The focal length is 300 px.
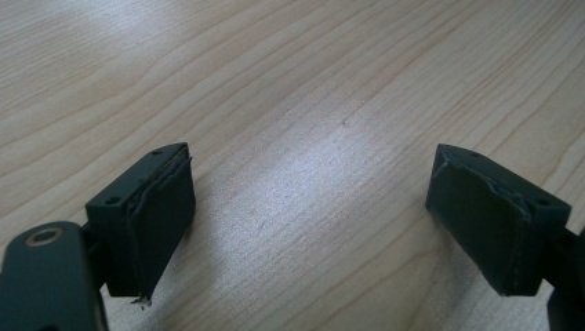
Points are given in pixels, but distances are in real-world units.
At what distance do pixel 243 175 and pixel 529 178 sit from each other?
0.10 m

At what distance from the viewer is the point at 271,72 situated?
0.418ft

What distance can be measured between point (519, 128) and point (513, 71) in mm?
31

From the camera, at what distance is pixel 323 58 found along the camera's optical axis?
132mm

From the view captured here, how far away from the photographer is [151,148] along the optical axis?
11.1 cm

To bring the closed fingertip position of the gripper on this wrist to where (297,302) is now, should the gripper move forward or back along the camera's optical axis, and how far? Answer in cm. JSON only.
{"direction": "back", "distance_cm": 2.1}

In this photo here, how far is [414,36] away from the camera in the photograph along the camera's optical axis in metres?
0.14

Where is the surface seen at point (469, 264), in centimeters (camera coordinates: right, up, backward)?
(5.7, -3.2, -9.6)

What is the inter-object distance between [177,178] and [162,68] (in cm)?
6.9

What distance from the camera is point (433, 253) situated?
0.10 m

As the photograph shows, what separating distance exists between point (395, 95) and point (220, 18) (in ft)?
0.29

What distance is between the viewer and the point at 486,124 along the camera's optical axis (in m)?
0.12

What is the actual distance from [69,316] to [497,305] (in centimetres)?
10.9

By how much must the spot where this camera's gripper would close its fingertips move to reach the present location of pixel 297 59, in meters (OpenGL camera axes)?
(-0.008, 0.048, -0.019)

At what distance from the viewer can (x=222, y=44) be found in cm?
13.4

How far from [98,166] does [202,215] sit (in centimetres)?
4.4

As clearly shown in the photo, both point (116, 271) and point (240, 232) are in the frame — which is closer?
point (116, 271)

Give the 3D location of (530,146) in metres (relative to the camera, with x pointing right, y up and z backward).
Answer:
(0.092, 0.007, -0.115)

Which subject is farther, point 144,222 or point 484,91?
point 484,91

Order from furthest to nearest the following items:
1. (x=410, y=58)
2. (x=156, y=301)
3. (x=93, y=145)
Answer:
(x=410, y=58), (x=93, y=145), (x=156, y=301)

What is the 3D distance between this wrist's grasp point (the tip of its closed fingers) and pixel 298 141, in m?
0.01

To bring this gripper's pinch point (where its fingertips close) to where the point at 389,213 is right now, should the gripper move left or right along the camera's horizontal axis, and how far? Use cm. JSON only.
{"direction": "right", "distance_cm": 2.4}

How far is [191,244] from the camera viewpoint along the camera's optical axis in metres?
0.10

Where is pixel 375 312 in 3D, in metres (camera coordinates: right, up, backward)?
(0.025, -0.044, -0.090)

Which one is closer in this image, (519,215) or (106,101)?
(519,215)

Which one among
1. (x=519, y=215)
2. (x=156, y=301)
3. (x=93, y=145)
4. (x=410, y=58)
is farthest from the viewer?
(x=410, y=58)

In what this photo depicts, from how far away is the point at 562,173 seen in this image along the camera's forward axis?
11.1cm
